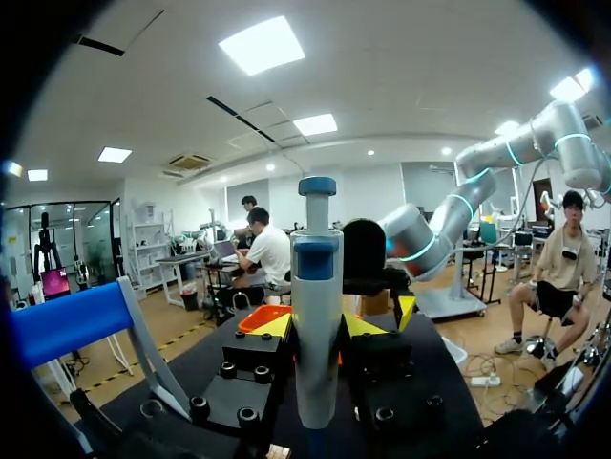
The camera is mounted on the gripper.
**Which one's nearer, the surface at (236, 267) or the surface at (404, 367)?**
surface at (404, 367)

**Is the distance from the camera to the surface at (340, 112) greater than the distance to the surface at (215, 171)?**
no

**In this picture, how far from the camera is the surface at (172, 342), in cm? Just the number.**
156

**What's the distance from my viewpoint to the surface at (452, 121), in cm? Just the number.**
240

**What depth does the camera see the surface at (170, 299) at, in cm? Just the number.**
266

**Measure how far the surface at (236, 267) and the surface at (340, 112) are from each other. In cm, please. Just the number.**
247

